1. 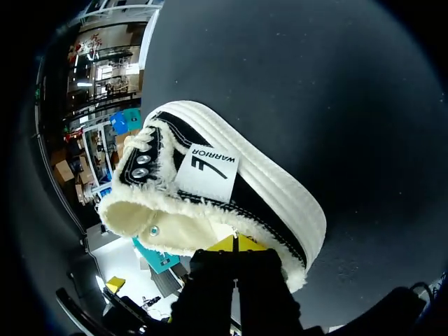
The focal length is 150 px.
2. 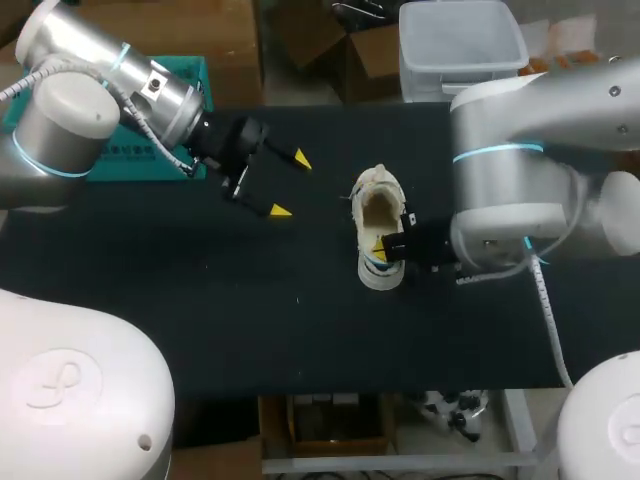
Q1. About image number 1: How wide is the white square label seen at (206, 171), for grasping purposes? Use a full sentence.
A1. To fit around the white square label seen at (206, 171), the fingers should spread 1.4 inches.

